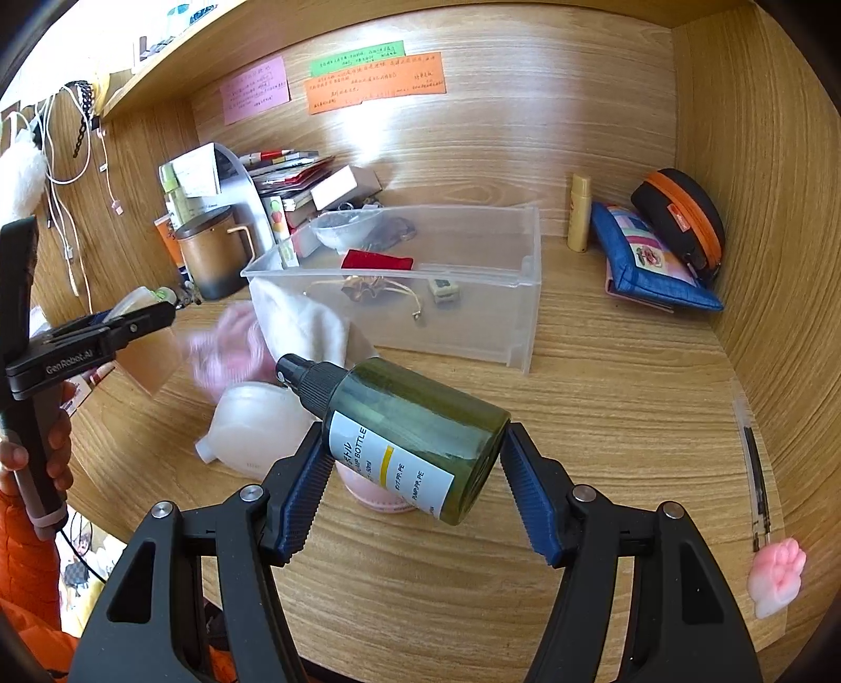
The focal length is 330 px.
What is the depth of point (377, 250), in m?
0.390
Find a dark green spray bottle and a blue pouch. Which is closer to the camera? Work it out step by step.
Dark green spray bottle: at (413, 435), depth ≈ 9.0 cm
Blue pouch: at (646, 271), depth ≈ 23.2 cm
Comparison: 9.0 < 23.2
Closer: dark green spray bottle
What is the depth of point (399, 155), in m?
0.404
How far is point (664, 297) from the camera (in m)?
0.225
